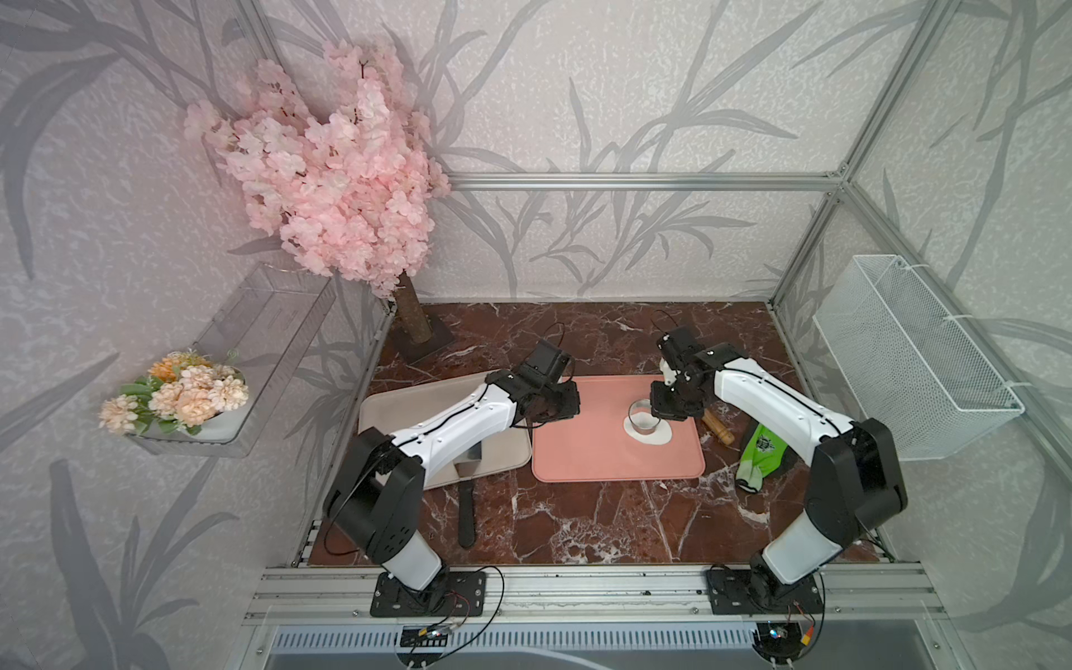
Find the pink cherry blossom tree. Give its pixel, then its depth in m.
(352, 189), 0.700 m
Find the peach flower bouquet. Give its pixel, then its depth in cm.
(185, 391), 50.3 cm
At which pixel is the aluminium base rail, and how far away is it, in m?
(283, 594), 0.766 m
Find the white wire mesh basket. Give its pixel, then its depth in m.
(934, 396), 0.609 m
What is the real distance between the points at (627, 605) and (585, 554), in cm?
11.1
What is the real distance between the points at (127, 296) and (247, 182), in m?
0.215
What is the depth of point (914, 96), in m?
0.788
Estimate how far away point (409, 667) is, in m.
0.686
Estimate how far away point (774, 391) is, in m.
0.551
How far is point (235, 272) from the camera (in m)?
0.717
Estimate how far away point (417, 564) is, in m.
0.589
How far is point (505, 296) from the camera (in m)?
1.267
